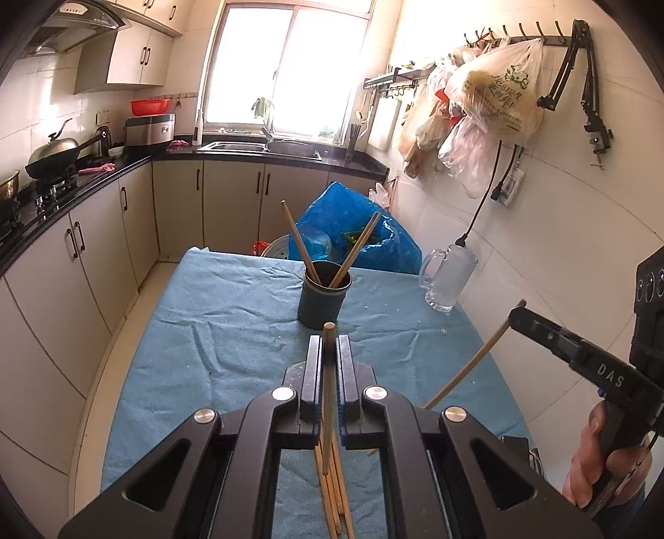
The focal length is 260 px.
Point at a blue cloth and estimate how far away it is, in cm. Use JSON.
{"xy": [222, 336], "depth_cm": 38.9}
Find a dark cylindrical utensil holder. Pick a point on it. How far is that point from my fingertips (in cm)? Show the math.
Where the fingertips would meet: at (329, 344), depth ≈ 13.1 cm
Dark cylindrical utensil holder: at (319, 306), depth ≈ 42.0 cm
Forward = object depth − fingertip depth = 42.0 − 13.1 = 28.9 cm
Right of the fingertips ≈ -1.7 cm
Down from the fingertips ≈ 1.2 cm
Total distance = √(forward² + right² + down²) = √(28.9² + (-1.7)² + 1.2²) = 29.0 cm
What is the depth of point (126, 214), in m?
0.986
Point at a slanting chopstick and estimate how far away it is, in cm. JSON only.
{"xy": [289, 217], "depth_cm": 38.6}
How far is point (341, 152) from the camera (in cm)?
176.1
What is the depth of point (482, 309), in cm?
66.0
